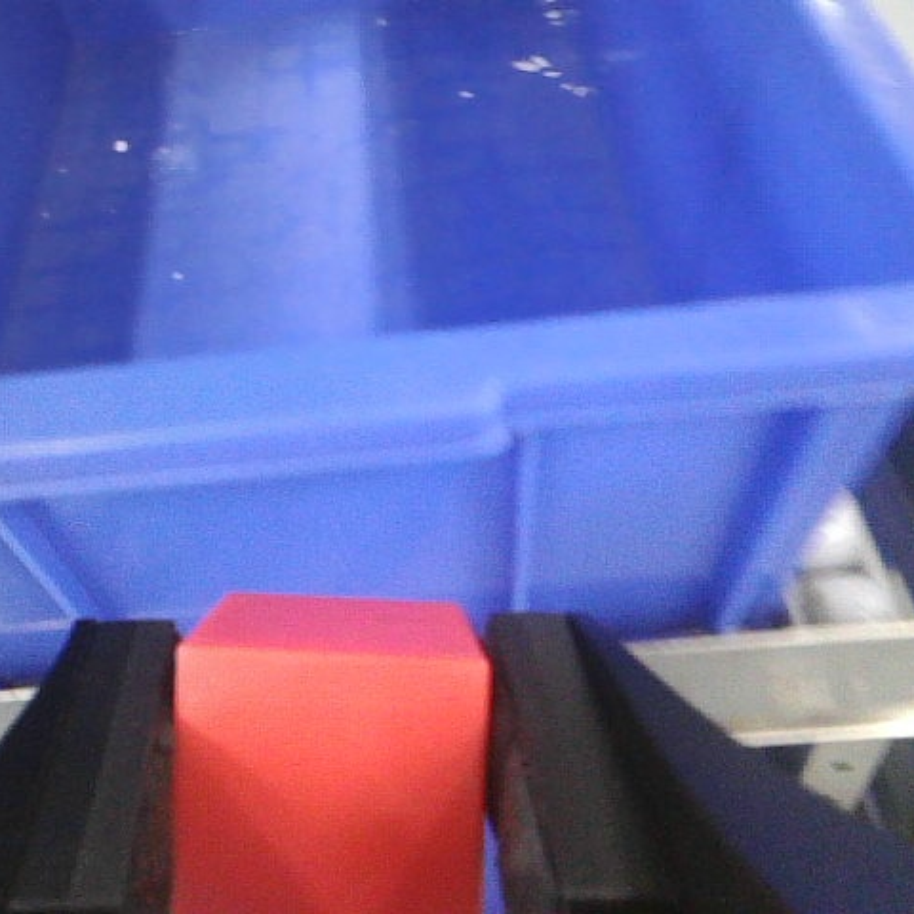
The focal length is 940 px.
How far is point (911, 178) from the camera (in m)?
0.222
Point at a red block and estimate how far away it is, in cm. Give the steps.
Location: (336, 715)
Edge pixels: (178, 753), (485, 758)
Span in the image = √((485 − 178)² + (758 − 753)²) = 307 px
Physical span ≈ 2.9 cm
Depth = focal length × physical span ÷ span in the image = 940 × 2.9 ÷ 307 = 8.9 cm
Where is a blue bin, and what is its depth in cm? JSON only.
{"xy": [136, 309], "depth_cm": 46.6}
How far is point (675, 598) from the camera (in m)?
0.311
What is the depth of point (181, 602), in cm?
29.3
